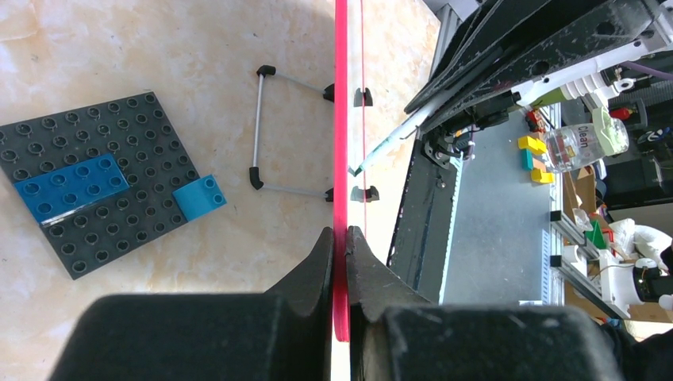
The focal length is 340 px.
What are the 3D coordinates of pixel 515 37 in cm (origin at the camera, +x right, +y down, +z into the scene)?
(9.6, -8.5, 18.8)

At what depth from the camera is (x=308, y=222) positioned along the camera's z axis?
16.58 inches

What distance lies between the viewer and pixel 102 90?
1.018 ft

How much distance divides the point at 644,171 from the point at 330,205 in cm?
444.9

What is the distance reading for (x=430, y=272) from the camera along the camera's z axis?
0.540 metres

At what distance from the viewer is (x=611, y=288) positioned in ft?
3.062

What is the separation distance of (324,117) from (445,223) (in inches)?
11.10

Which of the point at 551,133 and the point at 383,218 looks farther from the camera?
the point at 551,133

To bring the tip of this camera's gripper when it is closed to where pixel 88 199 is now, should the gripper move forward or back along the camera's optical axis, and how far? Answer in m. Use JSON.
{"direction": "forward", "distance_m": 0.112}

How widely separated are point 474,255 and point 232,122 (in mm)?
481

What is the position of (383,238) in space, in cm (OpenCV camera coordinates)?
(6.0, 7.0, 49.9)

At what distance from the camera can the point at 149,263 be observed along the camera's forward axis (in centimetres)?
30.6

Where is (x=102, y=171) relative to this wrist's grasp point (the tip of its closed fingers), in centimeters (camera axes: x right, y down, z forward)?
(-19.2, -3.4, 12.3)

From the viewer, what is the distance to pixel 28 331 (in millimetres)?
249

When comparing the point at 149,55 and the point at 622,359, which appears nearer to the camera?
the point at 149,55

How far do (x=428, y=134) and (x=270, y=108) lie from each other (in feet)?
1.005

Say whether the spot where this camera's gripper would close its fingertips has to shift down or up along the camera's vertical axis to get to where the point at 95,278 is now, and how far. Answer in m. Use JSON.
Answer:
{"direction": "down", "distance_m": 0.053}

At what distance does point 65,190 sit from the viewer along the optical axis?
25.5 cm

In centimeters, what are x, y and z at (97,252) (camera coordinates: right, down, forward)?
(-19.7, 4.9, 27.3)

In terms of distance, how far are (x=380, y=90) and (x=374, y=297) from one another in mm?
527

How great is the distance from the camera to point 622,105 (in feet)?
11.757

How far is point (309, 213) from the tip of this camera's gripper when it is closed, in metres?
0.279

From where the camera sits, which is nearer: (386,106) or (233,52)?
(233,52)

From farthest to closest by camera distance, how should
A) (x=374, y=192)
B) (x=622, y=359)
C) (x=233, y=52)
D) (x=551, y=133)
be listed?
(x=622, y=359) → (x=551, y=133) → (x=374, y=192) → (x=233, y=52)

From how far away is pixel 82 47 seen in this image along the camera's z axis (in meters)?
0.307

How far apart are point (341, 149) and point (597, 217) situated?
2.932 metres

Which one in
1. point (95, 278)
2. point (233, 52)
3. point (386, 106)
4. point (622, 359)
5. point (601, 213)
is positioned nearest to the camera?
point (95, 278)
